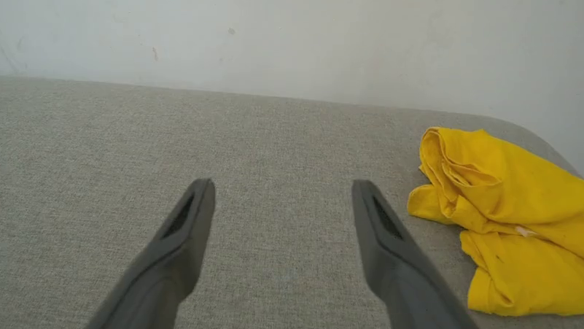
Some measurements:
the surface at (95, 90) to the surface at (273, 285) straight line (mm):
348
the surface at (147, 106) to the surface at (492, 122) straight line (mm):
438
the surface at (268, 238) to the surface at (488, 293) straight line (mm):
147
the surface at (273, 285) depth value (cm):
23.6
